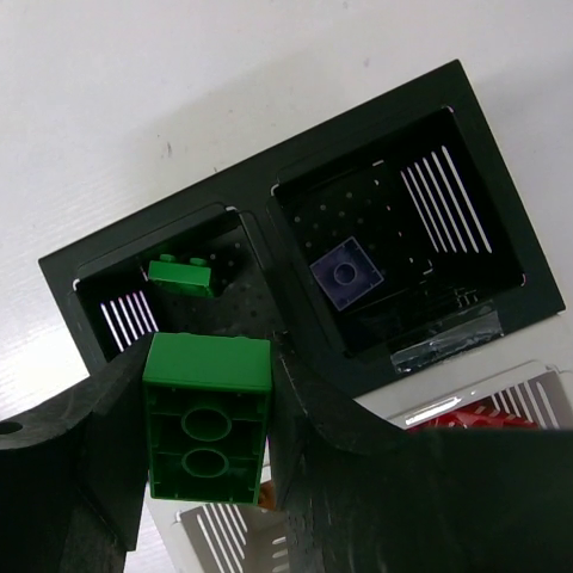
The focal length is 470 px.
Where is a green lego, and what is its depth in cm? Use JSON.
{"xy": [207, 382], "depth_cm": 11.6}
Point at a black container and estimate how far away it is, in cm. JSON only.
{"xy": [374, 238], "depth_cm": 28.7}
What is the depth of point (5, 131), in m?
0.329
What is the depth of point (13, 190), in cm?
33.1
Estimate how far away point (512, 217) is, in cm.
17.9
